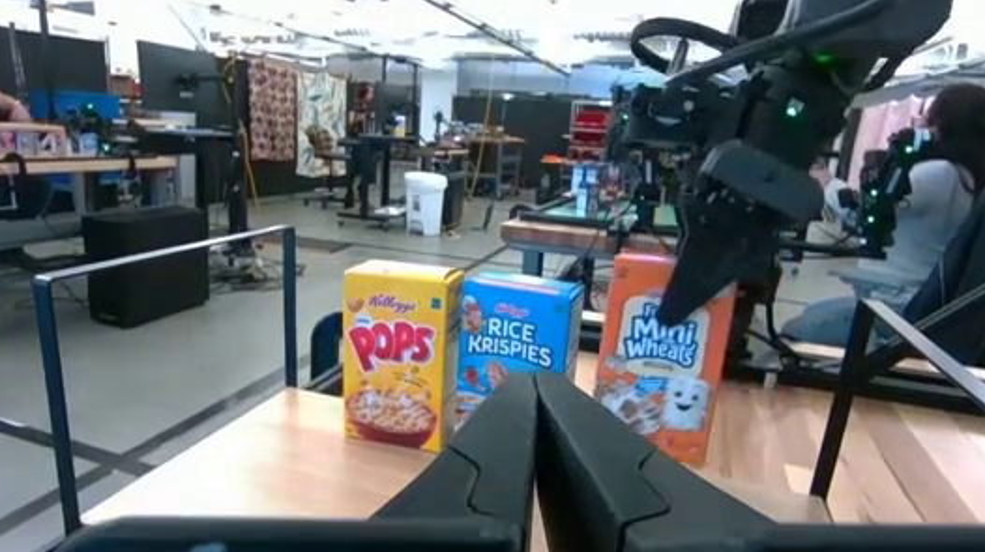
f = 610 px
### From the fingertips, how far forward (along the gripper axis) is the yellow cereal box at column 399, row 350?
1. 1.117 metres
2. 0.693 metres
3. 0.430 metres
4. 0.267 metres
4

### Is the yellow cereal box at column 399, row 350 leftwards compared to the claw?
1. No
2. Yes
2

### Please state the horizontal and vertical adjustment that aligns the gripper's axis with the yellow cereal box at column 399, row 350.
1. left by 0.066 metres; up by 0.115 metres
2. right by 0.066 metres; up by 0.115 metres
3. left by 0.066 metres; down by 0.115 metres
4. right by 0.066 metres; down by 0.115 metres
3

